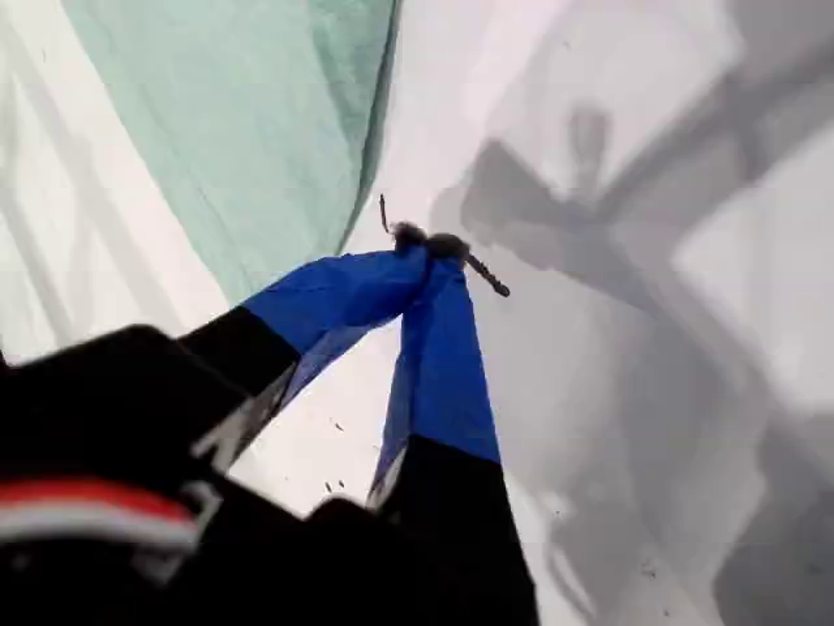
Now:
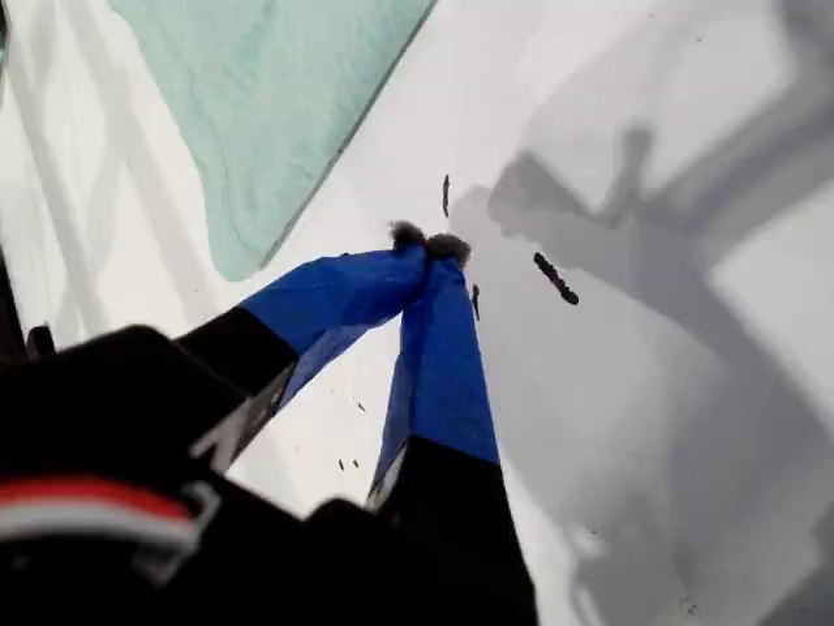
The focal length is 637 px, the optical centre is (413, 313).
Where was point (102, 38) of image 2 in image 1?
[64, 112]
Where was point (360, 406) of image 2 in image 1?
[338, 427]
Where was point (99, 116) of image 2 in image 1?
[69, 185]
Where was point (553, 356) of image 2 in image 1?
[499, 350]
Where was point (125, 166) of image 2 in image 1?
[98, 228]
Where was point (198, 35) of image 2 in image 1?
[150, 98]
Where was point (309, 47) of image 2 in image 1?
[249, 96]
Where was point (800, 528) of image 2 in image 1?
[732, 476]
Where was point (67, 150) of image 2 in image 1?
[42, 221]
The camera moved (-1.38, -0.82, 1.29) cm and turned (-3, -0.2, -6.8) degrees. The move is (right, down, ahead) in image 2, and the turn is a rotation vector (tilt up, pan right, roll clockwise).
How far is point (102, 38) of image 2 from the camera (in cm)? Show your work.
Same point in image 1: (64, 112)
Lens distortion: small
Without the rotation = (64, 112) rotated by (3, 0.2, 6.8) degrees = (89, 34)
Shift in x = 89 − 102 = -13 px
Pixels from centre = 89 − 413 = -324 px
Depth = (focal length × move right − pixels from centre × move ahead) ÷ shift = (637 × (-1.38) − (-324) × 1.29) ÷ (-13) = (-879.06 − (-417.96)) ÷ (-13) = -461.1 ÷ (-13) = 35.5 cm
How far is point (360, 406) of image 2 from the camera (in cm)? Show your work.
Same point in image 1: (338, 427)
Lens distortion: small
Without the rotation = (338, 427) rotated by (3, 0.2, 6.8) degrees = (330, 383)
Shift in x = 330 − 360 = -30 px
Pixels from centre = 330 − 413 = -83 px
Depth = (focal length × move right − pixels from centre × move ahead) ÷ shift = (637 × (-1.38) − (-83) × 1.29) ÷ (-30) = (-879.06 − (-107.07)) ÷ (-30) = -771.99 ÷ (-30) = 25.7 cm
